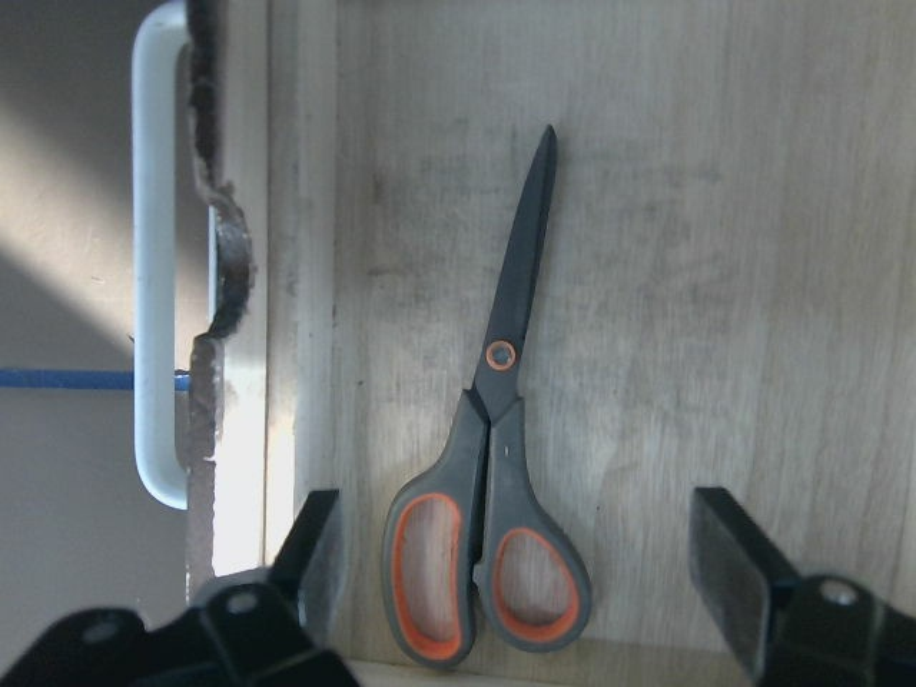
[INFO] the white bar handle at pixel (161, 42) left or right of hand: Left
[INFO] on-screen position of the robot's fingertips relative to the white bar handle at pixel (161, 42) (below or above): Below
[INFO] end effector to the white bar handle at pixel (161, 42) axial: 2.9 inches
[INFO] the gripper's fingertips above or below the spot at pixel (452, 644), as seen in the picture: Above
